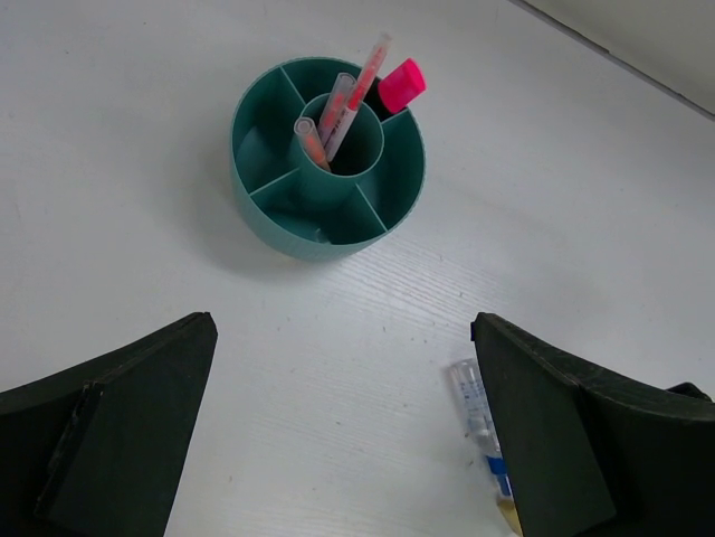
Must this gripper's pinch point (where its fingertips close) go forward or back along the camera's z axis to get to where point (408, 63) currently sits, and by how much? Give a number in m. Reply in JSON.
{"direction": "forward", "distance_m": 0.166}

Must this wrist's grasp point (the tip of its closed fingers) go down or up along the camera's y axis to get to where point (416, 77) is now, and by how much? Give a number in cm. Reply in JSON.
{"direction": "up", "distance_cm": 15.9}

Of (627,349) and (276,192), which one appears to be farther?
(627,349)

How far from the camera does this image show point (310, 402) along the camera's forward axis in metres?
0.39

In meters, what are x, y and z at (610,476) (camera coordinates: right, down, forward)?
(0.041, 0.033, 0.070)

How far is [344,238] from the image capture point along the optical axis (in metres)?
0.37

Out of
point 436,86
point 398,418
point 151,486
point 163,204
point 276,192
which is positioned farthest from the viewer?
point 436,86

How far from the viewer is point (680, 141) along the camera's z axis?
0.57 meters

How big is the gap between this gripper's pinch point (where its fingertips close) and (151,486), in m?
0.07

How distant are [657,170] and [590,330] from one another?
237 millimetres

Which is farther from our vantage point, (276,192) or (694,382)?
(694,382)

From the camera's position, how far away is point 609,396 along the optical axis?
7.6cm

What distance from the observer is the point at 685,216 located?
549mm

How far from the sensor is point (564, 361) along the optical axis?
0.317 feet

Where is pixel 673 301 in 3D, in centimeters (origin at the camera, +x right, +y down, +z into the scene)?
(37.7, 3.2, 52.2)

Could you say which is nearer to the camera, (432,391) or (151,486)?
(151,486)

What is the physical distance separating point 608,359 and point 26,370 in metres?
0.55

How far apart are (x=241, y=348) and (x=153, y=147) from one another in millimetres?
191

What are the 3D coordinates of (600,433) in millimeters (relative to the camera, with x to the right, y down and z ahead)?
(40, 27, 73)

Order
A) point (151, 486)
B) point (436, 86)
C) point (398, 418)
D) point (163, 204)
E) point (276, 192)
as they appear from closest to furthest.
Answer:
point (151, 486)
point (276, 192)
point (163, 204)
point (398, 418)
point (436, 86)

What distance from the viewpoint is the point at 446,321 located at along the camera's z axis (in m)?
0.43

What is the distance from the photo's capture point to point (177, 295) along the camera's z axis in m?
0.37

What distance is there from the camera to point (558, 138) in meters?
0.51

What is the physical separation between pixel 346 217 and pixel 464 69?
25.1 centimetres

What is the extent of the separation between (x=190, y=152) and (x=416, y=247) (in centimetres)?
22.7

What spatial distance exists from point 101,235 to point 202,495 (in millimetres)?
227

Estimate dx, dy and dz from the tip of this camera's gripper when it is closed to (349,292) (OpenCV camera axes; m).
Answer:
(-0.005, 0.000, 0.260)
